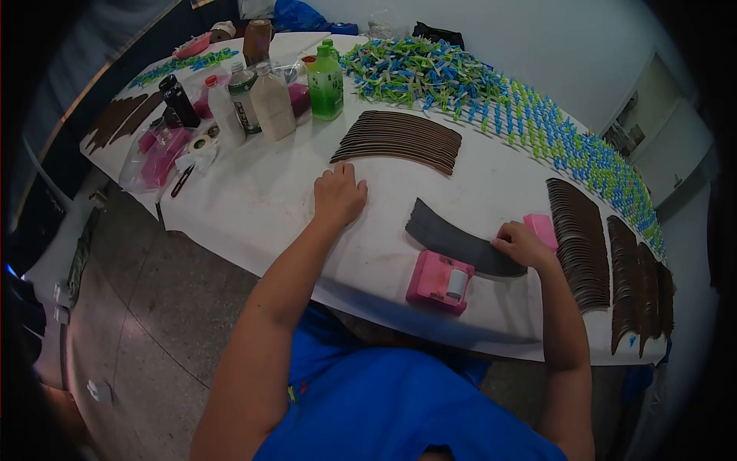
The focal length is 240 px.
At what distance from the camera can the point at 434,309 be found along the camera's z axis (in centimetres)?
40.8

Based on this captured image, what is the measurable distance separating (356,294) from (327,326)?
14.7 cm

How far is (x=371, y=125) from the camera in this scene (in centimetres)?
58.6

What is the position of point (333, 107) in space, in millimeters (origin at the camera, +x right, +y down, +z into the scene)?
(-90, -338, 564)

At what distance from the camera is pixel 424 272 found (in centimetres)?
40.9

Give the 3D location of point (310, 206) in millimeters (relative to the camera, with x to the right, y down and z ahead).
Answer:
(-120, -56, 487)

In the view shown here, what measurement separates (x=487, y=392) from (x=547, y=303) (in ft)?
2.937

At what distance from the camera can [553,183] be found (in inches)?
21.85

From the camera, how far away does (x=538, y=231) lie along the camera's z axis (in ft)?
1.503

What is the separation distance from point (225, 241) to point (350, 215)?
28.7 centimetres

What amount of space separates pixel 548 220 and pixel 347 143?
0.557 meters

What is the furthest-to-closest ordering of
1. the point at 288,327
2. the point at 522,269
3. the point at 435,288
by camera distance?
1. the point at 522,269
2. the point at 435,288
3. the point at 288,327

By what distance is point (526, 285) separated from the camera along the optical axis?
42.9 cm

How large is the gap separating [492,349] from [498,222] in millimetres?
291

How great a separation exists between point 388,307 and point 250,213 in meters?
0.351

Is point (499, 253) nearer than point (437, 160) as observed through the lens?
Yes

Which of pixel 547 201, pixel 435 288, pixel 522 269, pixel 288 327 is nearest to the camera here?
pixel 288 327

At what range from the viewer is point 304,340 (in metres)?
0.478

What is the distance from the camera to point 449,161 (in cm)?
54.9

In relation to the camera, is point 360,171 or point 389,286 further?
point 360,171

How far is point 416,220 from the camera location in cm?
47.9

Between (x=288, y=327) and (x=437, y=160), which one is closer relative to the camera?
(x=288, y=327)

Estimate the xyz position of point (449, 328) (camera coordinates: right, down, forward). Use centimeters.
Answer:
(16.2, 18.7, 41.7)
